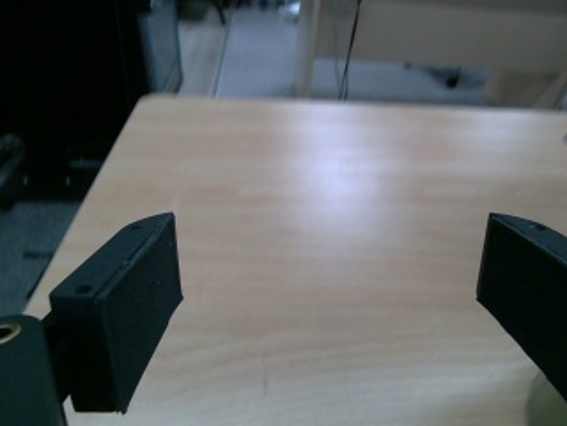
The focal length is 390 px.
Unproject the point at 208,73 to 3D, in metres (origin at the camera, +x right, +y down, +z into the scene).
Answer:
(-0.422, -0.784, 2.178)

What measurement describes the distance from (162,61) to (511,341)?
1.587 meters

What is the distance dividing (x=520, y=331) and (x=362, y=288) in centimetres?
19.5

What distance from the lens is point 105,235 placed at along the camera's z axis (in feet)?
0.976

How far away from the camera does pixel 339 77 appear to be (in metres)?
1.678

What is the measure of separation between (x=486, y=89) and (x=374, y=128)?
2.208 metres

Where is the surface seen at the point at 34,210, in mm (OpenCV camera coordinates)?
(-718, -8, 1127)

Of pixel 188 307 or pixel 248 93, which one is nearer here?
pixel 188 307

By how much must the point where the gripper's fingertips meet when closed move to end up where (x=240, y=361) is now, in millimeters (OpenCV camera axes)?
(-38, 79, 112)

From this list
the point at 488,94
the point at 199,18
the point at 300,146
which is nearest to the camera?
the point at 300,146

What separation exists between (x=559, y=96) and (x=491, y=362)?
1965 mm

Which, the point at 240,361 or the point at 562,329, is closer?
the point at 562,329

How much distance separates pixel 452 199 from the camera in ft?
1.167

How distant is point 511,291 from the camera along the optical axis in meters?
0.080

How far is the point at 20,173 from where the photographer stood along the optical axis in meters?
1.240

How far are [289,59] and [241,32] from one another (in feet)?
1.942

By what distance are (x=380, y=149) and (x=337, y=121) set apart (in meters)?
0.073

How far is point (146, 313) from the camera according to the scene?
7.5 cm

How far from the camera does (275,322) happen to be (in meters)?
0.246

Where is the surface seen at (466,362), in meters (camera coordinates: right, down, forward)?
(0.113, 0.092, 0.231)

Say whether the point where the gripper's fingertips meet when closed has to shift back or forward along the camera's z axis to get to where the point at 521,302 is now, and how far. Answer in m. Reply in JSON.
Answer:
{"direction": "back", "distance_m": 0.036}

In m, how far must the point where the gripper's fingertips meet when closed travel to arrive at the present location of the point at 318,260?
0.178

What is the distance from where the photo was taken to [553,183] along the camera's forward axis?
387 millimetres

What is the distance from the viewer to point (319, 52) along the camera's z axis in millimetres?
1554

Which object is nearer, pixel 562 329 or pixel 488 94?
pixel 562 329

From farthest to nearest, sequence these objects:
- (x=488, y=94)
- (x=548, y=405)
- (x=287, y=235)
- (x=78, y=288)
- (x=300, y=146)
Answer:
(x=488, y=94) → (x=300, y=146) → (x=287, y=235) → (x=548, y=405) → (x=78, y=288)

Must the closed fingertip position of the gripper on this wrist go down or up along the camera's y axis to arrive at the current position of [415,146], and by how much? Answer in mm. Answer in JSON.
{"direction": "up", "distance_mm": 82}
